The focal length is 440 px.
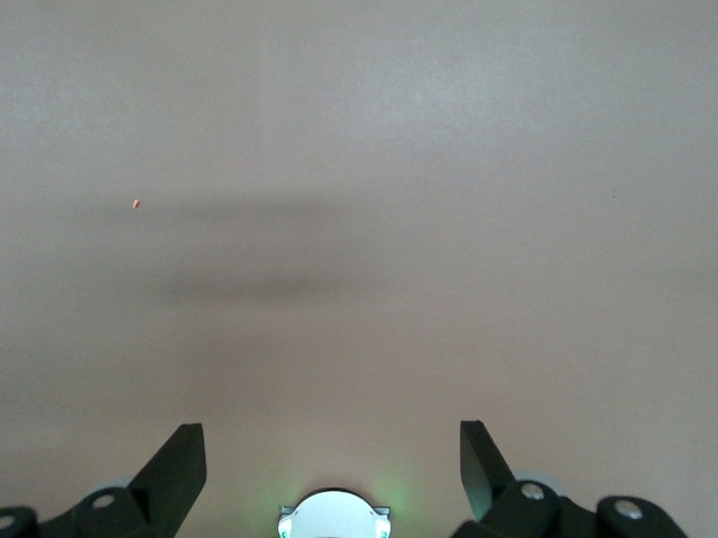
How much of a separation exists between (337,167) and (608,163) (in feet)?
1.186

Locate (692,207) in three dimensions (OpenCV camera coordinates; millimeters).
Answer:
(454, -86, 590)

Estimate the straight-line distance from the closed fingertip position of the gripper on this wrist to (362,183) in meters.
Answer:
0.454

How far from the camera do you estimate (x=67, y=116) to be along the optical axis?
21.86 inches

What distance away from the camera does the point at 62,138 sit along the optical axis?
564mm

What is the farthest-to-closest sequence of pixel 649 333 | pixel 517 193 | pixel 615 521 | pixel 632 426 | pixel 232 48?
pixel 632 426 > pixel 649 333 > pixel 517 193 > pixel 232 48 > pixel 615 521

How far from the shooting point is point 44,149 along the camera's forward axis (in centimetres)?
56.7

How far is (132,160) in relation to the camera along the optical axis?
572 mm

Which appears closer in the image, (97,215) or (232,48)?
(232,48)

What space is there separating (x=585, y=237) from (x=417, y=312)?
256 mm

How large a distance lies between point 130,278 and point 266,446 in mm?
337

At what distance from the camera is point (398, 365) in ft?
2.168

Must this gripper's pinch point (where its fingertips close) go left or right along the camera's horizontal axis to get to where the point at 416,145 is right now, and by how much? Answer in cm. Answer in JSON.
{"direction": "right", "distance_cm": 8.3}

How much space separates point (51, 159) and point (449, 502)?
800 mm

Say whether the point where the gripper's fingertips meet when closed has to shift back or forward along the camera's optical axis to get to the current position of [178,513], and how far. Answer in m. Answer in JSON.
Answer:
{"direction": "back", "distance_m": 0.038}

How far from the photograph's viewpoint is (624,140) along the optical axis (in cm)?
56.5

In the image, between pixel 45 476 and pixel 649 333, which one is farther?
pixel 45 476

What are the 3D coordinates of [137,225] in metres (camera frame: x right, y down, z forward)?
(-0.311, -0.062, 0.598)

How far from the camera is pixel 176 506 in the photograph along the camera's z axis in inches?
5.03

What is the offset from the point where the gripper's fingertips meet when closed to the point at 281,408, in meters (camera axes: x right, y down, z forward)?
(-0.116, 0.158, 0.519)

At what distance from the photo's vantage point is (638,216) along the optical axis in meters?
0.594

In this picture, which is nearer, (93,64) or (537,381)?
(93,64)

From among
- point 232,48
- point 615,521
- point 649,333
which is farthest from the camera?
point 649,333

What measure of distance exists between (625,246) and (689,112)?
0.605 ft

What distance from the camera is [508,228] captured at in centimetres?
59.9

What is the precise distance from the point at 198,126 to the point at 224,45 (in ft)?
0.343

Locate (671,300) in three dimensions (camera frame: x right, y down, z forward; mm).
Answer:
(453, 44, 630)
